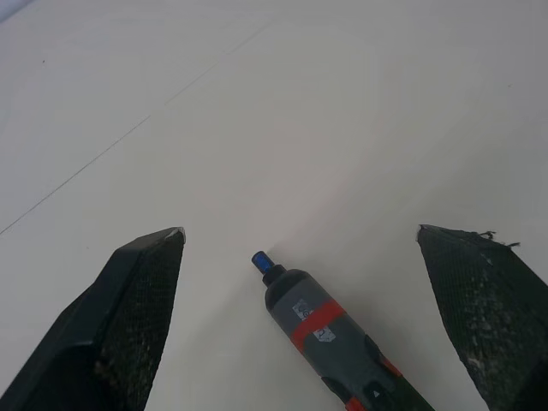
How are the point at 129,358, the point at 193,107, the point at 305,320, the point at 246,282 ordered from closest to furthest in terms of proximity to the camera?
the point at 129,358
the point at 305,320
the point at 246,282
the point at 193,107

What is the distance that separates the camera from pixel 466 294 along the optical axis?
0.254ft

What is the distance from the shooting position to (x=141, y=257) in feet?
0.23

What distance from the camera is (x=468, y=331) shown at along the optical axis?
7.6cm

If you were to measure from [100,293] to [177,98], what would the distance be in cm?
29.0

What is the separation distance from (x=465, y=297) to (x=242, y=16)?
0.35m

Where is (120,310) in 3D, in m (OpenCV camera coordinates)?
(-0.028, 0.019, 0.061)

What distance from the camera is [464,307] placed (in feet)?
0.26

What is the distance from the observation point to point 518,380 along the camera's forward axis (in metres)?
0.06

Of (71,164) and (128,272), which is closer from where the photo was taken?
(128,272)

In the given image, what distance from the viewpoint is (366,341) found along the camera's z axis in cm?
16.2

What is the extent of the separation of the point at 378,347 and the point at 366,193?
0.10 meters

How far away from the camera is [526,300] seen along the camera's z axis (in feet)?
0.20

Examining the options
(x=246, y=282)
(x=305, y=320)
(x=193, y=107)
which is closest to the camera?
(x=305, y=320)

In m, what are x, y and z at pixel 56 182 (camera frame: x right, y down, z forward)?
(-0.205, -0.023, 0.313)

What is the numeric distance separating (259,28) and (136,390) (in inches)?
13.32

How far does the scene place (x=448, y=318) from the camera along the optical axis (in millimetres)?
86

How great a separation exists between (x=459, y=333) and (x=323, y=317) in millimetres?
93

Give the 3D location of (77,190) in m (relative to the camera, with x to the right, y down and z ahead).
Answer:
(-0.178, -0.015, 0.302)

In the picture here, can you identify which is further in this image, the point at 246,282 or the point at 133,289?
the point at 246,282

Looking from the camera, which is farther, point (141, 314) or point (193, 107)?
point (193, 107)

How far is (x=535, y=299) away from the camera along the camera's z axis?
0.06m

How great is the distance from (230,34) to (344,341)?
0.30 m
